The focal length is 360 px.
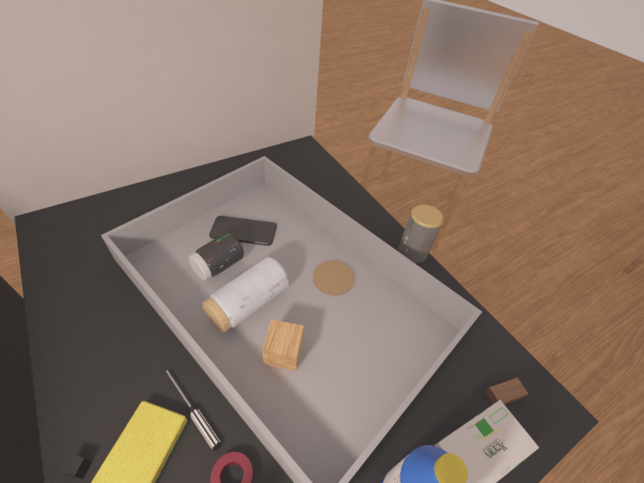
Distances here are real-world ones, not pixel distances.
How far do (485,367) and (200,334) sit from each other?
0.516 m

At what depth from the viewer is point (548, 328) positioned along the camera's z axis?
1.433 meters

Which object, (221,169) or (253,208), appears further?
(221,169)

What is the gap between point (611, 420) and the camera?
1212mm

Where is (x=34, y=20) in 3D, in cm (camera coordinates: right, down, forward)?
(-48.4, -37.2, 60.5)

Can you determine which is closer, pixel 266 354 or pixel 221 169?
pixel 266 354

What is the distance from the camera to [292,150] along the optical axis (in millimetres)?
1043

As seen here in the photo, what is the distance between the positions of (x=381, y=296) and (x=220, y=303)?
31.4 cm

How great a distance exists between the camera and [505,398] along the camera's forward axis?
0.595 meters

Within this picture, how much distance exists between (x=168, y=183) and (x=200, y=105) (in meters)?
0.211

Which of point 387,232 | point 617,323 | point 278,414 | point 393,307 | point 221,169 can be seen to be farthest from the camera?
point 617,323

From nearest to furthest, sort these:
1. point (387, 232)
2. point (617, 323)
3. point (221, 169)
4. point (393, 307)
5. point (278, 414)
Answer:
point (278, 414)
point (393, 307)
point (387, 232)
point (221, 169)
point (617, 323)

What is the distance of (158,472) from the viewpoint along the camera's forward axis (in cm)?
49.5

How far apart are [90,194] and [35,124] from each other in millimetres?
194

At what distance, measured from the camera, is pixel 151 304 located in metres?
0.670

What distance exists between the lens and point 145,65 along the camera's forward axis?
29.06 inches

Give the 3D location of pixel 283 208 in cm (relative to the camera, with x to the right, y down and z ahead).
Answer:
(-9.3, -7.9, 87.6)

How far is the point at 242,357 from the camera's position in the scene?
625 mm

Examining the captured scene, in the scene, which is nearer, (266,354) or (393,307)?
(266,354)

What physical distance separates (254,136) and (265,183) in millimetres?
161

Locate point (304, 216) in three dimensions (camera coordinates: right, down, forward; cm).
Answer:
(-4.2, -6.1, 86.5)

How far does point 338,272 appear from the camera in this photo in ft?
2.481

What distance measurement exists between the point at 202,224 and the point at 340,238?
317mm
